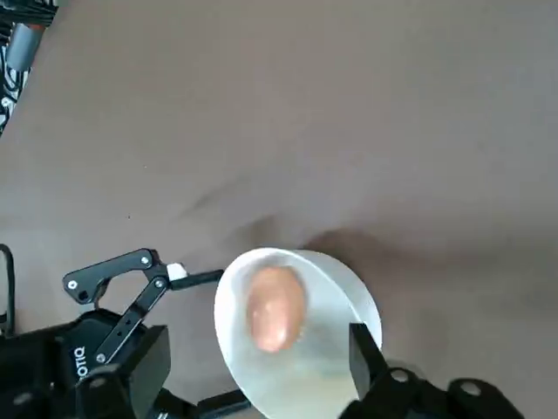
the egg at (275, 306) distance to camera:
21 centimetres
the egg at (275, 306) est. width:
4 centimetres
